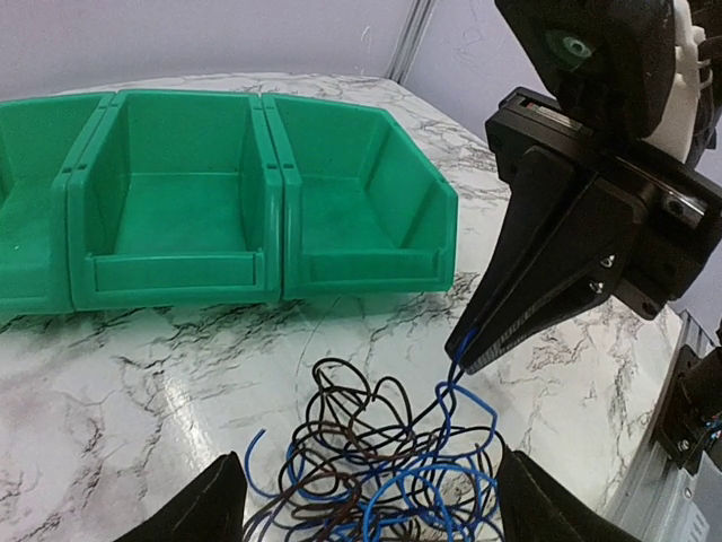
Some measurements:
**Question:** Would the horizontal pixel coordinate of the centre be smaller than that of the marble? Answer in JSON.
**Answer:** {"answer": "no"}

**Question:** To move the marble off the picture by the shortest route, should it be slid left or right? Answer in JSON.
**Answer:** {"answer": "left"}

